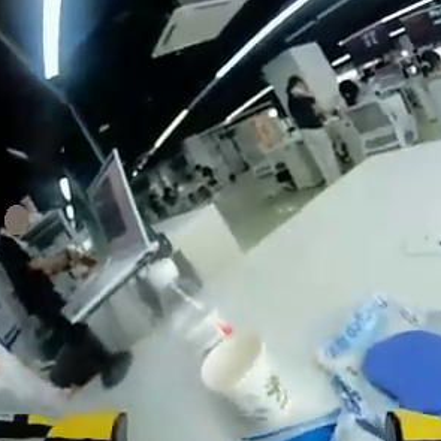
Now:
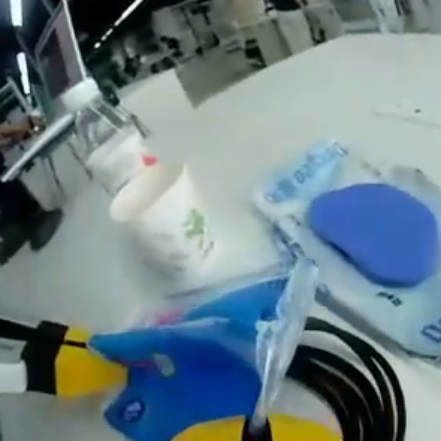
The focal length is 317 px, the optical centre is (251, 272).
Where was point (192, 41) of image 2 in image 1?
[224, 168]
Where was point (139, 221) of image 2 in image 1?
[231, 389]
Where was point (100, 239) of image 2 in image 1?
[177, 386]
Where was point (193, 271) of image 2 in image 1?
[273, 419]
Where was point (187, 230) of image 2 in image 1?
[268, 391]
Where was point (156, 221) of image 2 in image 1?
[243, 387]
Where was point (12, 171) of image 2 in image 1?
[80, 314]
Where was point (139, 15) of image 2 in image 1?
[171, 144]
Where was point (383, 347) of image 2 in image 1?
out of view
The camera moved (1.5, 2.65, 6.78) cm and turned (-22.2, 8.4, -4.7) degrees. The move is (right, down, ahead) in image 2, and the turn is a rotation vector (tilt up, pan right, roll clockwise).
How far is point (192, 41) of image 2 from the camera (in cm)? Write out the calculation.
In image 1: (224, 168)
Lens distortion: too large to triangulate
Depth by eye ≈ 382.6 cm
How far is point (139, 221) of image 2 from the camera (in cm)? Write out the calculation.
In image 1: (231, 389)
Lens distortion: too large to triangulate
Depth by eye ≈ 19.9 cm
